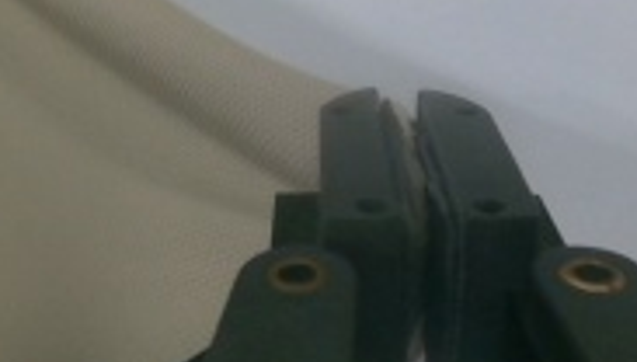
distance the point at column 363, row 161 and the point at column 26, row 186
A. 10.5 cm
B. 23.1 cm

A

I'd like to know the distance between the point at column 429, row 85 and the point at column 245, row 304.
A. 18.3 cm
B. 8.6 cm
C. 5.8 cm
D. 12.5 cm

D

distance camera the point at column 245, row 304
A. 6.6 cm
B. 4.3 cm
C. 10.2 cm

A

